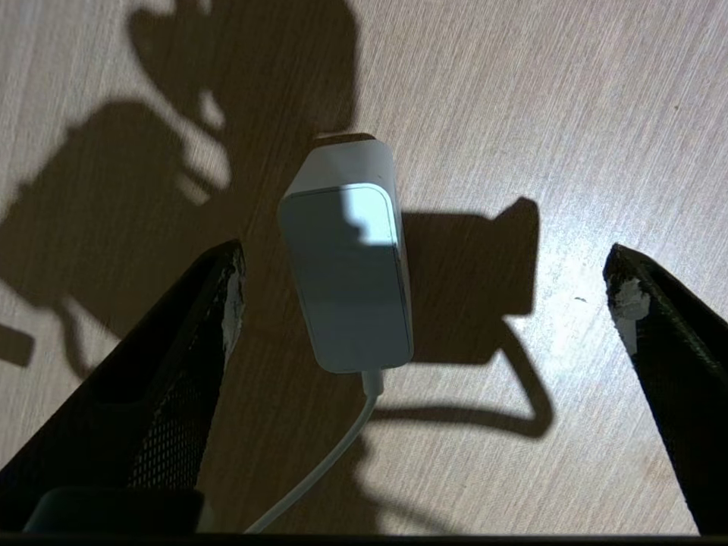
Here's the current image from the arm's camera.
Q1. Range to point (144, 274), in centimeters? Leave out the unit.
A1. 18.5

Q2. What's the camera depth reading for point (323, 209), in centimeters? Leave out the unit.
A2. 11.4

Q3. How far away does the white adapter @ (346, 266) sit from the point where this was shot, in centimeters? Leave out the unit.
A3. 12.1

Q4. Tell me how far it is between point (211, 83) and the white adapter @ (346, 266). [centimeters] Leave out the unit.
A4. 9.2

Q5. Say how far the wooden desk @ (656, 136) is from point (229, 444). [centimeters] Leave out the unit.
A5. 18.6

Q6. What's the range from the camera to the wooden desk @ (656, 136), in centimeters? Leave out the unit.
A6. 15.2

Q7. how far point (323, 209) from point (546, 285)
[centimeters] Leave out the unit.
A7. 9.0

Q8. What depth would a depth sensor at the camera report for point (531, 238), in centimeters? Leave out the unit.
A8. 16.3

